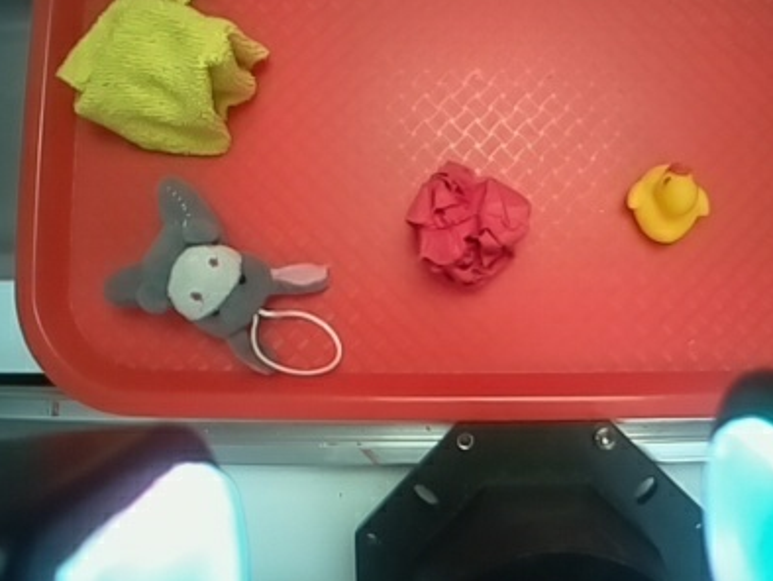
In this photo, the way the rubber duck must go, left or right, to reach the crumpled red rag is left.
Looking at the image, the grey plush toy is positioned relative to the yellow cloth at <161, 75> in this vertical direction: down.
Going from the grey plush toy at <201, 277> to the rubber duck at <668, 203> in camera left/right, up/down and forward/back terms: 19.4 centimetres right, 3.1 centimetres up and 3.2 centimetres forward.
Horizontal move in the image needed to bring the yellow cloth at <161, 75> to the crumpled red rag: right.
